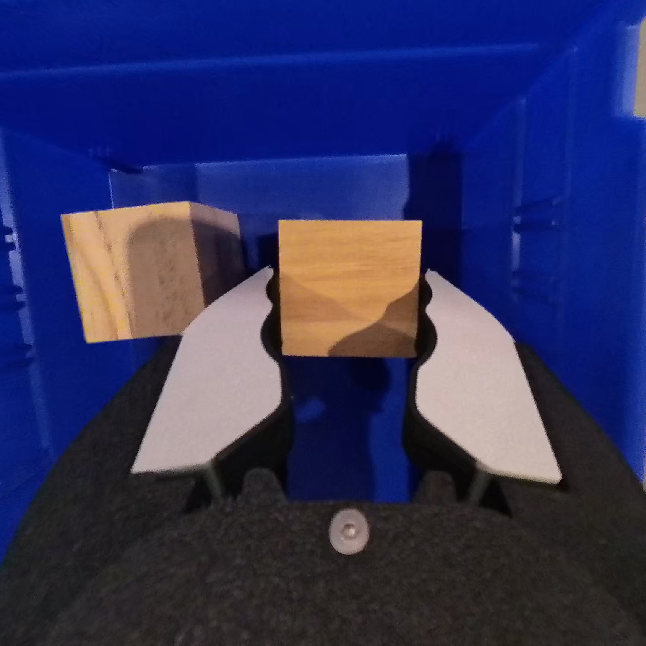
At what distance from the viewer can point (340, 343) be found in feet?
0.409

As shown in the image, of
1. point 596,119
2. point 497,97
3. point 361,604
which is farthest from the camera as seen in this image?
point 497,97

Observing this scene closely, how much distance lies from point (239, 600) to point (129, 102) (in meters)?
0.143

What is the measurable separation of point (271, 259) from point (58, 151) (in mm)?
101

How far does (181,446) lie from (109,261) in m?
0.100

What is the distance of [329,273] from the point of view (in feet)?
0.394

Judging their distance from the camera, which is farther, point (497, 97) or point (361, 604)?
point (497, 97)

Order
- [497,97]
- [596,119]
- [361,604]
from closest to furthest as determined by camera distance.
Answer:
[361,604] → [596,119] → [497,97]

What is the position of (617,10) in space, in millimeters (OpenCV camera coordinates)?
(68, -72, 66)

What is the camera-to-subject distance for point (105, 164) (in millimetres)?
174

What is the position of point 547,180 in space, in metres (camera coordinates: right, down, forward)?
(0.070, -0.045, 0.096)

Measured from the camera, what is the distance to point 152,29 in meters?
0.083

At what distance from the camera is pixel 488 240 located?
136 mm

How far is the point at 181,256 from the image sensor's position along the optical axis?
0.439 feet

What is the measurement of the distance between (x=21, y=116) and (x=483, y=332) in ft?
0.574

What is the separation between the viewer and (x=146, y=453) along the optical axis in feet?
0.223

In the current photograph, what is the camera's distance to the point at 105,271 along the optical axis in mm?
139

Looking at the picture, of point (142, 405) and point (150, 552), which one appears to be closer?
point (150, 552)

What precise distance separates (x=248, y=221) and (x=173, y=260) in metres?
0.055

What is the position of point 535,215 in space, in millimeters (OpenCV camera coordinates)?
(71, -36, 103)

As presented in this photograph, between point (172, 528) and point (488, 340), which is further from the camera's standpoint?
point (488, 340)

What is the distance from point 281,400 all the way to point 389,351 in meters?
0.059

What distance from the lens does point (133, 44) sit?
0.088m
